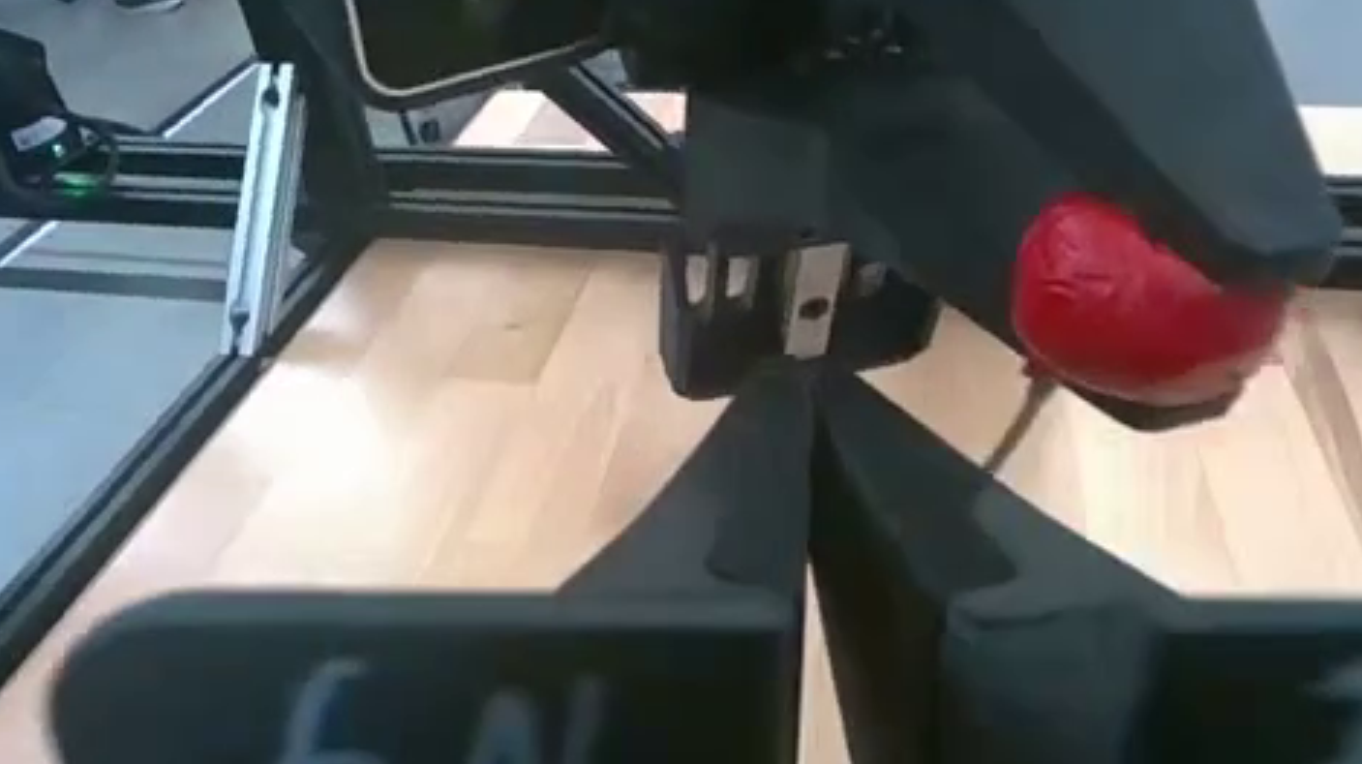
Prompt: how long the red berry located at (1157, 335) is? Round it.
Response: around 0.02 m

Prompt: Before the grasp: does the red berry located at (1157, 335) fit within a 0.03 m grip aperture?
Response: yes

